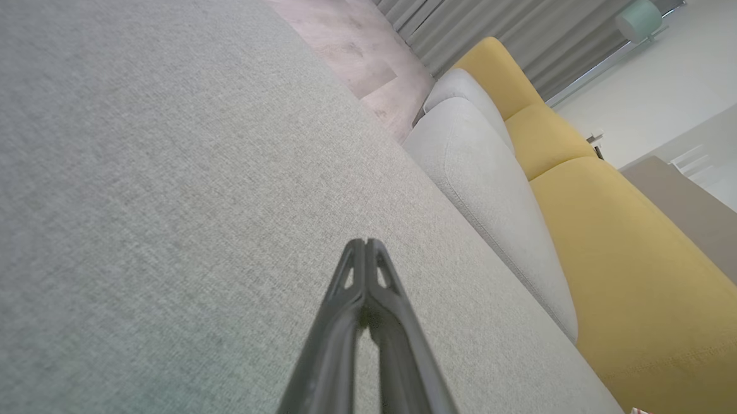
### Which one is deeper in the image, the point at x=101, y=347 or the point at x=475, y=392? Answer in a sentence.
It would be the point at x=475, y=392.

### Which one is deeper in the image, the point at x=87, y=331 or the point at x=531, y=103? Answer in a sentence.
It would be the point at x=531, y=103.

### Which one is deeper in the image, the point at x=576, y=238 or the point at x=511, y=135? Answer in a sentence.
It would be the point at x=511, y=135.

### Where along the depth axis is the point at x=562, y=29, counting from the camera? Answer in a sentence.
Its depth is about 294.7 cm.

